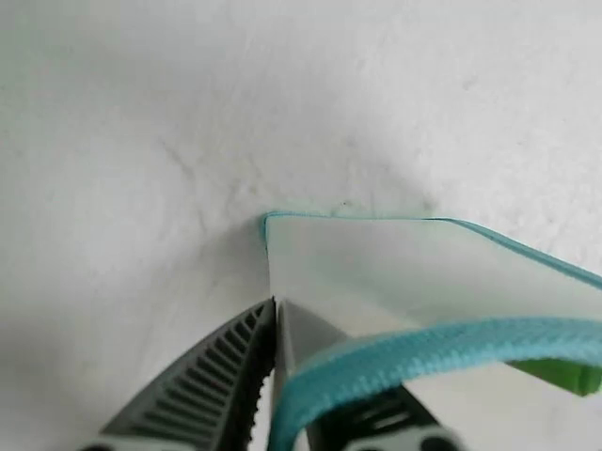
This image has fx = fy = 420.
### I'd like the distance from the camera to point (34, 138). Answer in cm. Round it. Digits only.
26

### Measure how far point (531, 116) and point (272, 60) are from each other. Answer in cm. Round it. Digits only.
17

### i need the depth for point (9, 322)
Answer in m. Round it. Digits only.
0.27

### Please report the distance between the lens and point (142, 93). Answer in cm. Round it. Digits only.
26

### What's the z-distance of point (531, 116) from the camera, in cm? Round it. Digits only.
27

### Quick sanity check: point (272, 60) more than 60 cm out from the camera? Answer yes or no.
no

